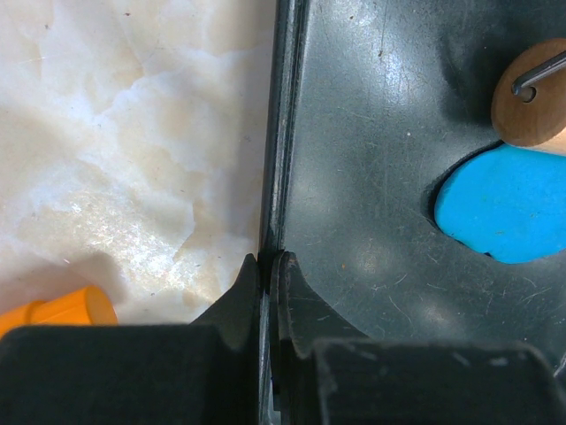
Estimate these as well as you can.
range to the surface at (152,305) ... 6.5 inches
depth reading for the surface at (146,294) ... 6.4 inches
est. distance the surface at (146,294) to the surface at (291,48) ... 4.5 inches
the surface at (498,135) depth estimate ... 6.8 inches
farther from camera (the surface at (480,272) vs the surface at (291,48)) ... the surface at (480,272)
